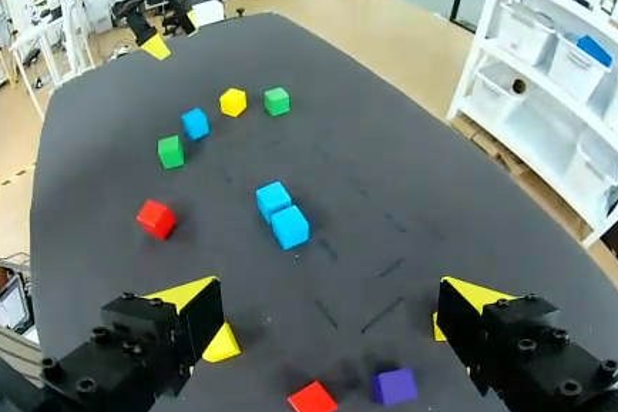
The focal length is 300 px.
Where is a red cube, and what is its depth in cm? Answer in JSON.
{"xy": [155, 215], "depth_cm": 28.5}
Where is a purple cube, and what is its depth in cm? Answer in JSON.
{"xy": [393, 387], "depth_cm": 20.1}
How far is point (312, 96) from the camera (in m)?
0.50
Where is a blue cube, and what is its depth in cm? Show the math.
Location: (289, 223)
Opposite edges: (282, 210), (299, 244)
Size in pixels = √((299 − 282)² + (244 − 210)²) = 38 px
Physical size ≈ 4.0 cm
Depth = focal length × physical size / size in pixels = 300 × 4.0 / 38 = 31.6 cm
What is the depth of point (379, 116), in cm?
48.1
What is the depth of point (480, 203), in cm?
38.1
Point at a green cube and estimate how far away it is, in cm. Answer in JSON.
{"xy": [276, 97], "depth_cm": 44.3}
